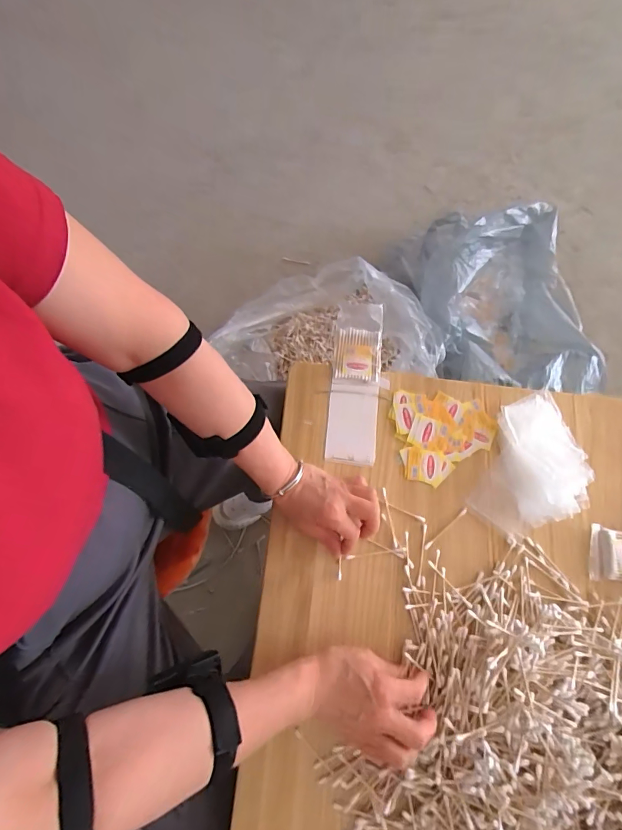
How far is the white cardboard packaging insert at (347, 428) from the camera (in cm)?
51.8
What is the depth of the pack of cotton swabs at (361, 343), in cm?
54.0
